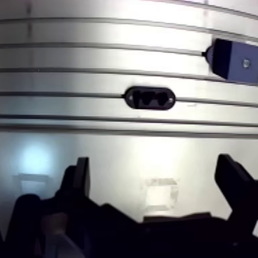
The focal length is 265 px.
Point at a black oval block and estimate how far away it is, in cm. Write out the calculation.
Location: (149, 98)
Opposite edges: (122, 96), (175, 99)
Size in pixels = √((175 − 122)² + (99 − 96)²) = 53 px
True size ≈ 11.0 cm
Depth = focal length × true size / size in pixels = 265 × 11.0 / 53 = 55.0 cm
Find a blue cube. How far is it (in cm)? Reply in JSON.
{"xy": [236, 60], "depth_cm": 43.2}
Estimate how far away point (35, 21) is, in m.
0.46
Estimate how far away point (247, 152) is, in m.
0.58
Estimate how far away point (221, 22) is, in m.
0.47
